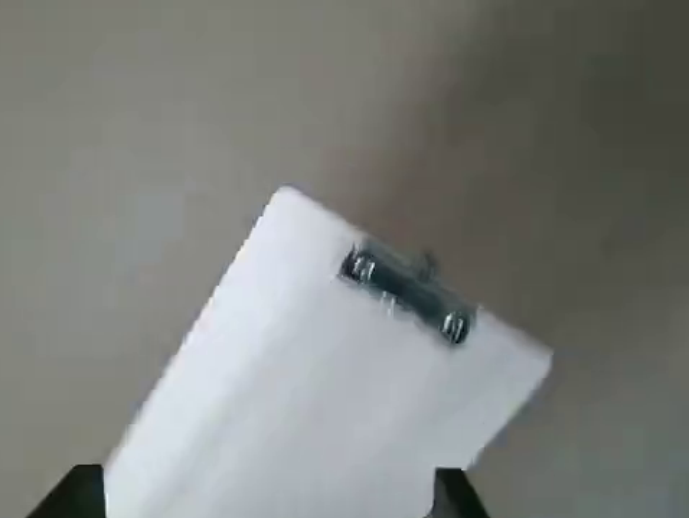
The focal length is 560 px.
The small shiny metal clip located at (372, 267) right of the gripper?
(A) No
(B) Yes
(B) Yes
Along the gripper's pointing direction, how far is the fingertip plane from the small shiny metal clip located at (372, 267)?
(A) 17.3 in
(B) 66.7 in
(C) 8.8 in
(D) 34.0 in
(C) 8.8 in
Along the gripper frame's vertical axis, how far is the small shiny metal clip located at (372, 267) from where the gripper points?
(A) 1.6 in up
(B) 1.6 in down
(A) 1.6 in up
